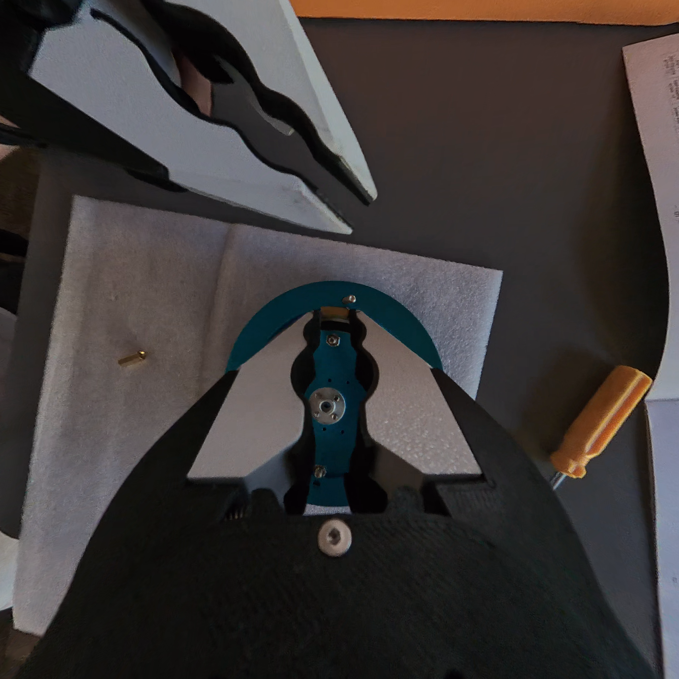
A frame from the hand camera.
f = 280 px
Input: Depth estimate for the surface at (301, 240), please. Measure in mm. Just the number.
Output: 179
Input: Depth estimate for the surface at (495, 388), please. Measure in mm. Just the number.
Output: 174
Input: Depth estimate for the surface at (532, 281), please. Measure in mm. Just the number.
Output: 170
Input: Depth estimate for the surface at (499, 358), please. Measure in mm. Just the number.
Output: 173
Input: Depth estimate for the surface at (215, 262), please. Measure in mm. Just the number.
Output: 185
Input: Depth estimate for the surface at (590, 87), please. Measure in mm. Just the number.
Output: 164
